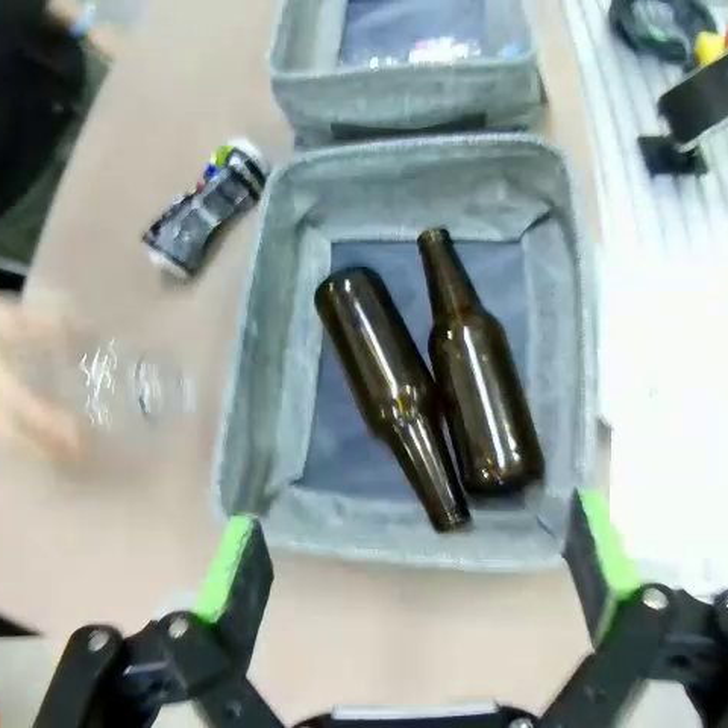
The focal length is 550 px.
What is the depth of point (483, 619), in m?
0.334
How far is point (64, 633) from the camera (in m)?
0.427
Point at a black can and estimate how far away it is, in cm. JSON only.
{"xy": [202, 219], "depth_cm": 46.4}
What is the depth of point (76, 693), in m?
0.080
